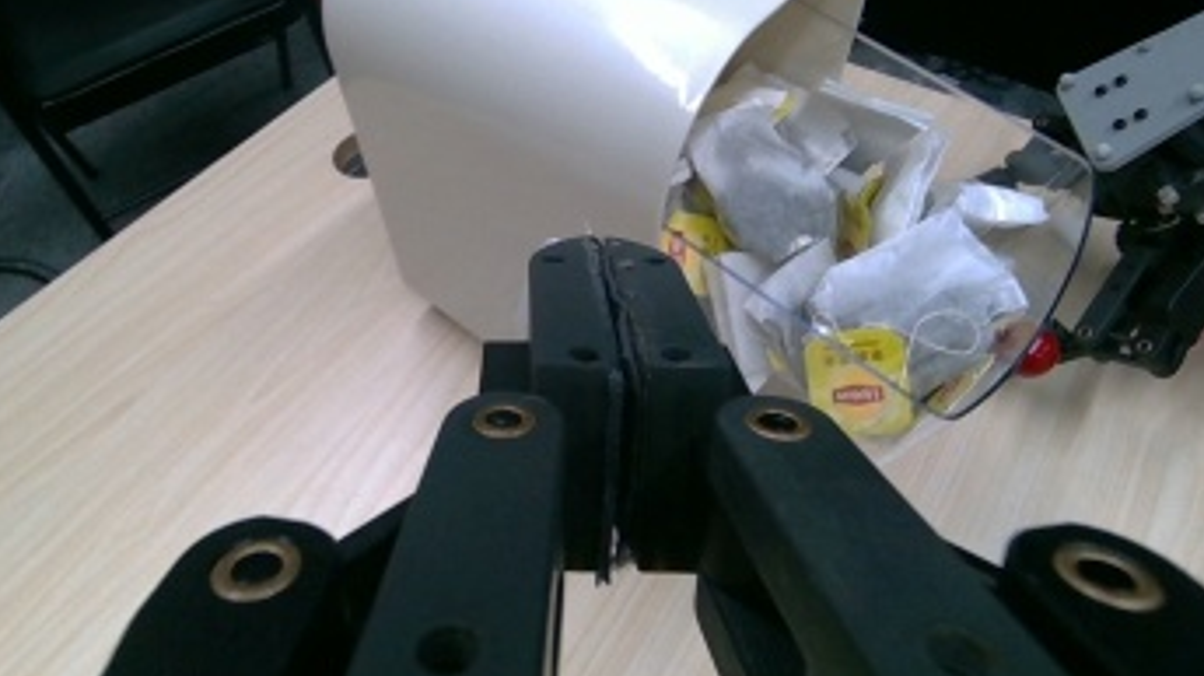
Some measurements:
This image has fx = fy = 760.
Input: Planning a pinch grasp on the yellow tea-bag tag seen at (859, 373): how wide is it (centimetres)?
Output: approximately 2.7 centimetres
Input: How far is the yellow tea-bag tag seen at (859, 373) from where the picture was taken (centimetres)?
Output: approximately 22.5 centimetres
